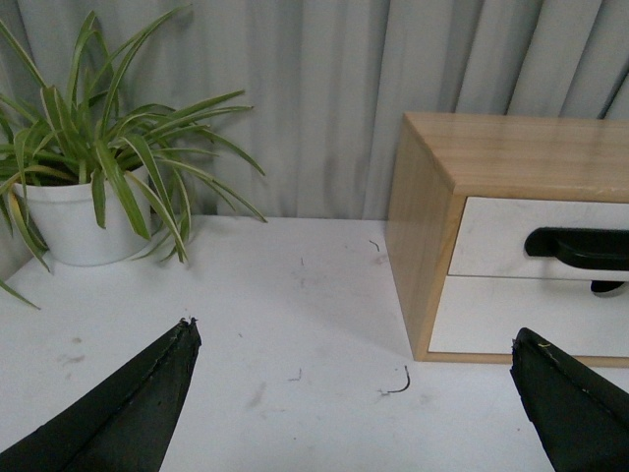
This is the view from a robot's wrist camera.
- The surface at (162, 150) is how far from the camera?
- ~54.8 cm.
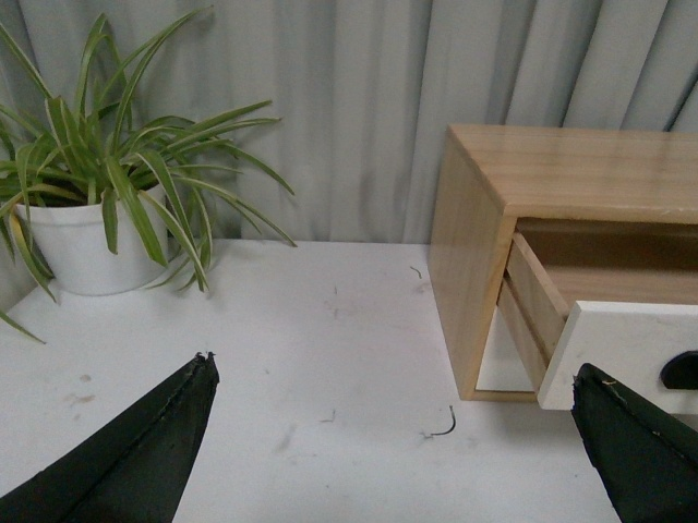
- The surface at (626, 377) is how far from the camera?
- ~25.1 cm.
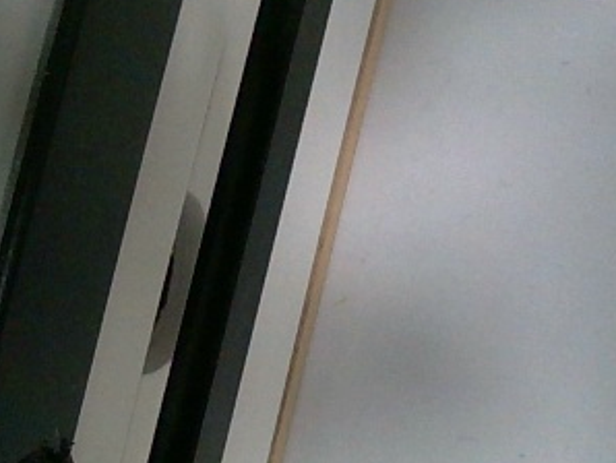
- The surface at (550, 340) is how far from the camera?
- ~26.3 cm.
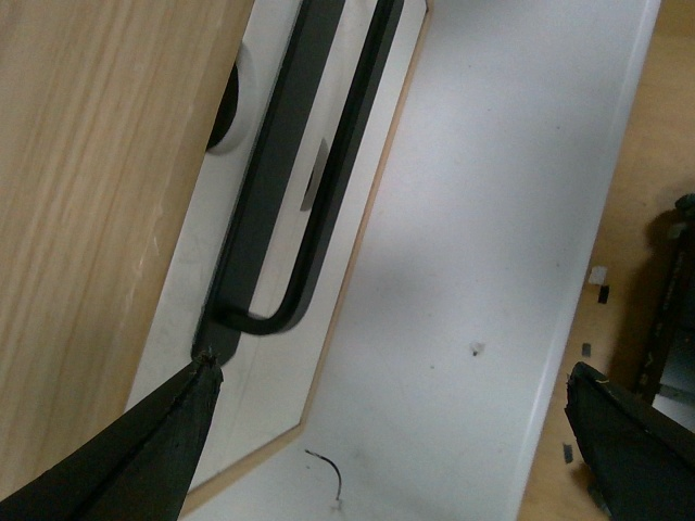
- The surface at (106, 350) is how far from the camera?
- ~13.6 cm.
